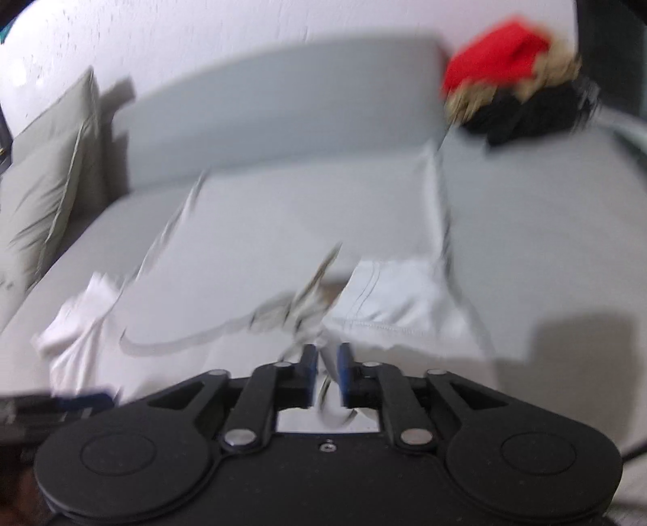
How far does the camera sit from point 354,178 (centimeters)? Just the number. 43.7
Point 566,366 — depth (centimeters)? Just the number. 14.5
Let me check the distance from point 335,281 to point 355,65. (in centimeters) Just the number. 42.6
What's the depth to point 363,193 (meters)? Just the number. 0.405
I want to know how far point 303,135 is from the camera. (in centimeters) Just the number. 52.4
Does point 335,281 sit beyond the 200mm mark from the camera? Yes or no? Yes
